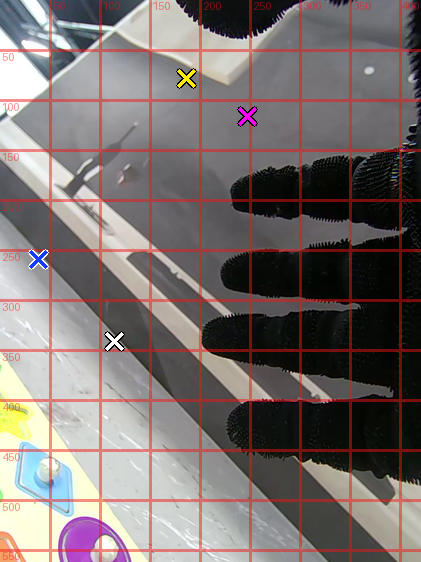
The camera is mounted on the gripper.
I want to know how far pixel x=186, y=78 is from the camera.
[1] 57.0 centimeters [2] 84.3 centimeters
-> [2]
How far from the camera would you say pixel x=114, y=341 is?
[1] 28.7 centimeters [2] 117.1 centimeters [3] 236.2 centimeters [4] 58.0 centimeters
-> [4]
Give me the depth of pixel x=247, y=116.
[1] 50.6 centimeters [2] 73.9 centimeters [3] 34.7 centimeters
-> [2]
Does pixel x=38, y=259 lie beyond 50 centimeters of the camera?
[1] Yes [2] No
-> [1]
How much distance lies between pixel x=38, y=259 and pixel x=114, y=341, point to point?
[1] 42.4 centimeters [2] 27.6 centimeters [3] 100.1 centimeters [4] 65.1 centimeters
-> [2]
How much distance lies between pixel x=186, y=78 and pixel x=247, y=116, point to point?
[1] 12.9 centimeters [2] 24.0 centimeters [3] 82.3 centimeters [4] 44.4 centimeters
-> [2]
